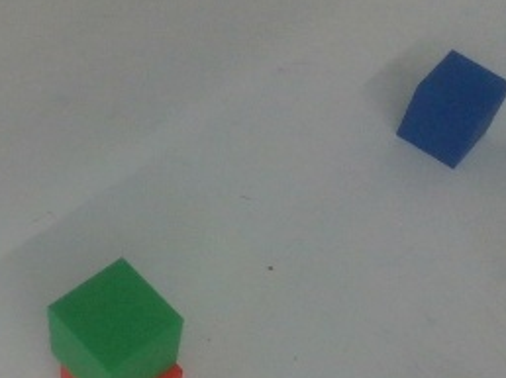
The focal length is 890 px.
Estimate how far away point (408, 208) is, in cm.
62.7
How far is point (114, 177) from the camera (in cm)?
62.9
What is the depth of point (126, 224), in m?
0.607
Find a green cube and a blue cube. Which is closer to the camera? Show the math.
Green cube: pixel (116, 328), depth ≈ 42.5 cm
Blue cube: pixel (461, 93), depth ≈ 61.5 cm
Depths: 42.5 < 61.5
Closer to the camera: green cube
